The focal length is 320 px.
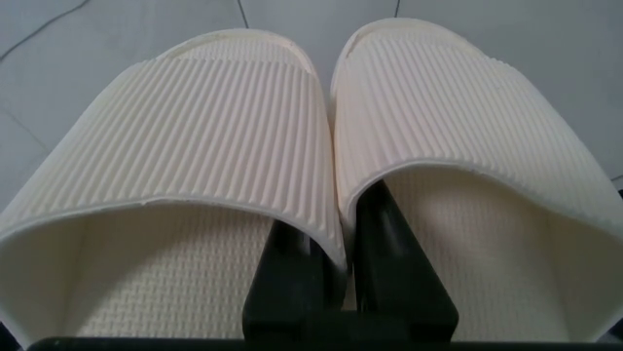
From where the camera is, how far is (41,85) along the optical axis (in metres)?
0.915

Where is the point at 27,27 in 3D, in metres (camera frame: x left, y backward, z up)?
(0.894, -1.005, 0.467)

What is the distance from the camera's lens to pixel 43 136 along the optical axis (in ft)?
2.806

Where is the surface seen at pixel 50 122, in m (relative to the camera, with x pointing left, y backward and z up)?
(0.708, -0.862, 0.143)

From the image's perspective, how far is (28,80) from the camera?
93.0 centimetres

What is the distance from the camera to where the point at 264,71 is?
12.9cm

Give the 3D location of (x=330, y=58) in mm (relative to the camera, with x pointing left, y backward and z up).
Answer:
(-33, -483, 176)

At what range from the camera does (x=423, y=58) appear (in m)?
0.129

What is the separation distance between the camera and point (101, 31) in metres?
0.959

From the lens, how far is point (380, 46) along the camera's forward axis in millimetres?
143

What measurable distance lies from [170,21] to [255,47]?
0.950 m

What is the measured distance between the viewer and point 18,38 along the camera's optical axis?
99.7cm

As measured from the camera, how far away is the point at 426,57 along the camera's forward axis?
129mm
